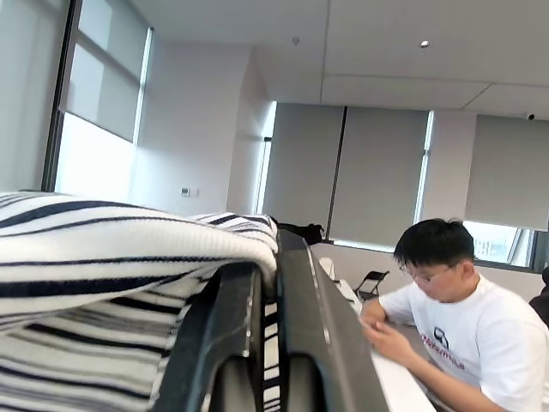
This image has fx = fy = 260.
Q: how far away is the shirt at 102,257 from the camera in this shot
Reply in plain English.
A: 6.7 cm or so.
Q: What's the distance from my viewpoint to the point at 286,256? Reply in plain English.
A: Looks like 7.4 cm.
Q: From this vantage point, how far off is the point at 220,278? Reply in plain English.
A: 6.8 cm or so.
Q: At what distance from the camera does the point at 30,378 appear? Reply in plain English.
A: Looks like 8.0 cm.
